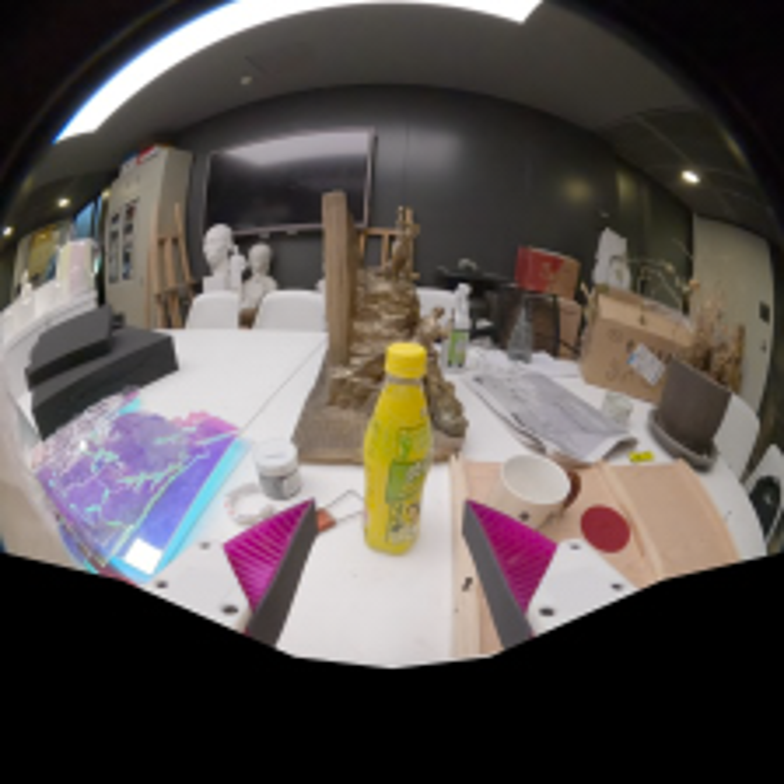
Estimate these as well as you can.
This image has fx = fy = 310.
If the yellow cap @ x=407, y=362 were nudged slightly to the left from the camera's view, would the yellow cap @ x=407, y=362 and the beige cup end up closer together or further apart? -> further apart
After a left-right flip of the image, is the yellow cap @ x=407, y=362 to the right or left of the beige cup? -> right
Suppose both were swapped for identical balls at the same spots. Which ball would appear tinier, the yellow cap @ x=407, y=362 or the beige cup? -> the beige cup
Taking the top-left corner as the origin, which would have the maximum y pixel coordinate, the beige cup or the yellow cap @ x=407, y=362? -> the beige cup
